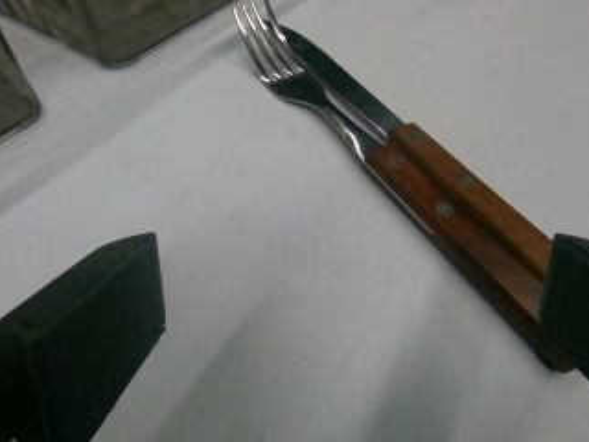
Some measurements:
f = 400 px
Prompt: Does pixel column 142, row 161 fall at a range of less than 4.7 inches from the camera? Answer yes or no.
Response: No.

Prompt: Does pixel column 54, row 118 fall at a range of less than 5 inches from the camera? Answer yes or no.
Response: No.

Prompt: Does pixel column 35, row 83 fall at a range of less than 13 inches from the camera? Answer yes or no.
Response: Yes.

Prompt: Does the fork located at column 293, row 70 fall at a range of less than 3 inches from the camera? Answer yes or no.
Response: No.

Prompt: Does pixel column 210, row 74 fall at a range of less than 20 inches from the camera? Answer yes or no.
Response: Yes.

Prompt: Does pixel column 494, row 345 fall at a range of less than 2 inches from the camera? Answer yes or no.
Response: No.

